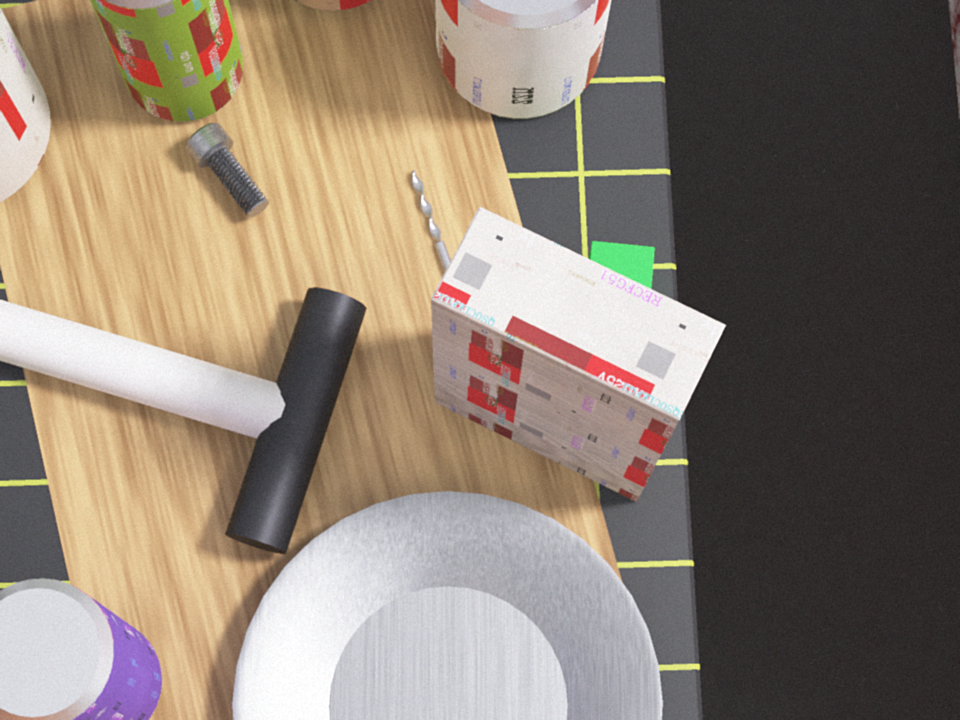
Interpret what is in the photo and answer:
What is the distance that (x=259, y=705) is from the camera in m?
0.840

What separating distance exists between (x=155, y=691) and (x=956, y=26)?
3.823 feet

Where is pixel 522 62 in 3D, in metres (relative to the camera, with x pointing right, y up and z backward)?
(0.017, 0.122, -0.847)

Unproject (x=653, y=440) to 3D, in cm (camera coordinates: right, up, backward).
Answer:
(6.4, -3.0, -75.7)

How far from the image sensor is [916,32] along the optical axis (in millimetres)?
1795

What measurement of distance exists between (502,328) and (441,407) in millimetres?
172

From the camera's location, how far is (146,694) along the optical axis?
817 mm

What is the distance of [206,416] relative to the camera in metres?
0.863

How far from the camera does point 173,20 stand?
2.638 ft

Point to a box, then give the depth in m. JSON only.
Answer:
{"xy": [564, 353], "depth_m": 0.716}

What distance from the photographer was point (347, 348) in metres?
0.870

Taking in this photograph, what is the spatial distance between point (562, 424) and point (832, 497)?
933 mm

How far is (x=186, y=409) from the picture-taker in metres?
0.863

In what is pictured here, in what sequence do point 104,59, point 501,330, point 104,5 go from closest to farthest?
point 501,330
point 104,5
point 104,59

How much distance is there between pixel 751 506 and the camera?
169.5 cm

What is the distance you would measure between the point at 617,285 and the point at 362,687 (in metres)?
0.229

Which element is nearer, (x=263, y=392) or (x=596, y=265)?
(x=596, y=265)
